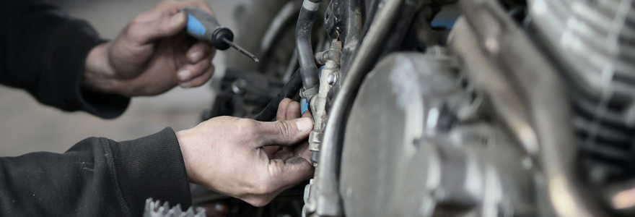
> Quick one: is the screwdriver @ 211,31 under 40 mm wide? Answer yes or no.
yes
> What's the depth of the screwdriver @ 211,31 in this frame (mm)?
836 mm
